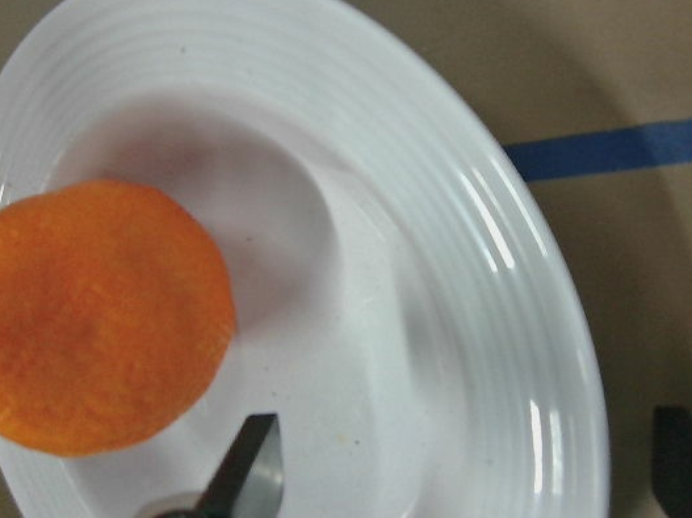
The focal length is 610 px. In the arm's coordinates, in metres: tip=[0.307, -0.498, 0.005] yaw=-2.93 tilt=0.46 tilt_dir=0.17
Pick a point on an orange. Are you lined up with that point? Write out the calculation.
Orange: at (116, 307)
Where the gripper would land: (462, 422)
Offset right in the picture: about -0.066 m
Offset up in the picture: about 0.036 m
Picture right, in the arm's axes = (cos(yaw), sin(yaw)) = (cos(-2.93), sin(-2.93)) = (-0.978, -0.210)
Picture up, in the arm's axes = (-sin(yaw), cos(yaw)) = (0.210, -0.978)
Move = offset right * picture right + offset up * picture up = -0.066 * (-0.978, -0.210) + 0.036 * (0.210, -0.978) = (0.072, -0.021) m
Target = tip + move = (0.307, -0.498) + (0.072, -0.021) = (0.379, -0.519) m
Distance to move = sqrt(0.072^2 + (-0.021)^2) = 0.075 m
Lined up (within 0.02 m)? 0.075 >= 0.02, so no
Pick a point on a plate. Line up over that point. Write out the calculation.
Plate: at (412, 340)
Where the gripper would land: (462, 422)
Offset right in the picture: about -0.013 m
Offset up in the picture: about 0.021 m
Picture right, in the arm's axes = (cos(yaw), sin(yaw)) = (cos(-2.93), sin(-2.93)) = (-0.978, -0.210)
Picture up, in the arm's axes = (-sin(yaw), cos(yaw)) = (0.210, -0.978)
Move = offset right * picture right + offset up * picture up = -0.013 * (-0.978, -0.210) + 0.021 * (0.210, -0.978) = (0.017, -0.018) m
Target = tip + move = (0.307, -0.498) + (0.017, -0.018) = (0.324, -0.516) m
Distance to move = sqrt(0.017^2 + (-0.018)^2) = 0.025 m
Lined up before the move (within 0.02 m)? 0.025 >= 0.02, so no
